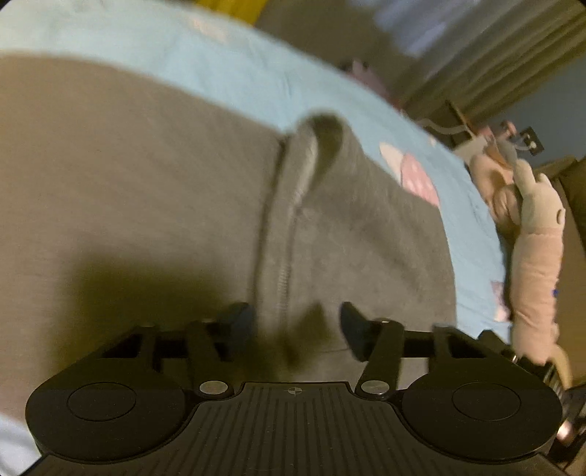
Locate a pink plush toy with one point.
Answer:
(538,238)

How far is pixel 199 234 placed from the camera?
0.497 feet

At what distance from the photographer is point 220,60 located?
9.65 inches

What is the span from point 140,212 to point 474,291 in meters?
0.486

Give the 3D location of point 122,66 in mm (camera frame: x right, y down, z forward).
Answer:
(-156, -165, 177)

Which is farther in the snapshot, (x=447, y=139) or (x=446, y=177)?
(x=447, y=139)

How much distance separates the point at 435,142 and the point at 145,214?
64.9 cm

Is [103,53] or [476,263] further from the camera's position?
[476,263]

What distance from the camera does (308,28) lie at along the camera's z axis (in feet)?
2.628

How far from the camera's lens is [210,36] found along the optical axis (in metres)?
0.256

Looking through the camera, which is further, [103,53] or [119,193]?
[103,53]

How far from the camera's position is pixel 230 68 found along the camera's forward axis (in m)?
0.249

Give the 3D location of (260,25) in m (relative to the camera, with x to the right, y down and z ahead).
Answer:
(-0.111, -0.802, 0.763)

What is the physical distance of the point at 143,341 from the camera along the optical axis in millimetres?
79

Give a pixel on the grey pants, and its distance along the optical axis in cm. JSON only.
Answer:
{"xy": [139, 190], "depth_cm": 13.9}

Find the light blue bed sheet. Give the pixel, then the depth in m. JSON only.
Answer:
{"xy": [227, 70], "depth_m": 0.244}

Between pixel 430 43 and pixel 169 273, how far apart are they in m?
1.359

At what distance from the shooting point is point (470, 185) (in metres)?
0.575

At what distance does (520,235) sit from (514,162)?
19.1 cm

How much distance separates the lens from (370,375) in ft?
0.216
